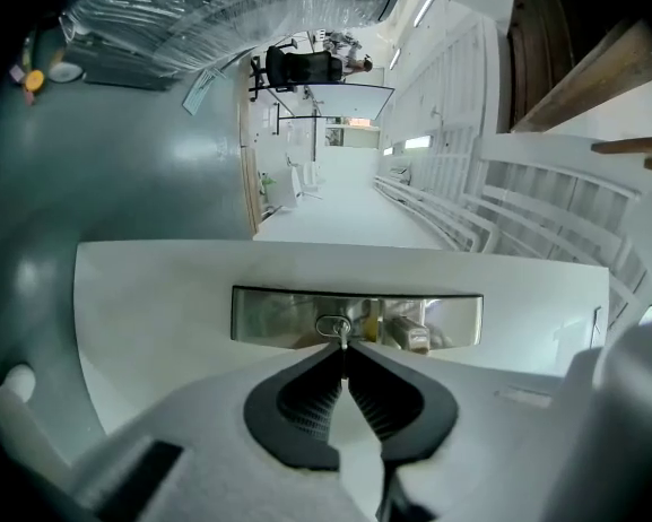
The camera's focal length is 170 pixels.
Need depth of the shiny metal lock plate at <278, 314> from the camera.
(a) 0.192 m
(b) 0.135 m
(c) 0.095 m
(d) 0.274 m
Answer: a
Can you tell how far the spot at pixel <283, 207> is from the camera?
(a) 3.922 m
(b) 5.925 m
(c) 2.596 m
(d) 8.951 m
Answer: c
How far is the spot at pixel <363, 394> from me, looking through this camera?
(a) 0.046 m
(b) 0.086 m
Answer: b
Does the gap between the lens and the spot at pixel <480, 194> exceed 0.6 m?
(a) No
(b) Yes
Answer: b
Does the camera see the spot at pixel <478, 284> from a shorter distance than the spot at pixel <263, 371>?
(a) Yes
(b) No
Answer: b
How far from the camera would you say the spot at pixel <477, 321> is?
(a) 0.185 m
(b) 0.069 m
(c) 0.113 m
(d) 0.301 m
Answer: a
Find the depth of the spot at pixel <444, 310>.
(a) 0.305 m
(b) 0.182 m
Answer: b
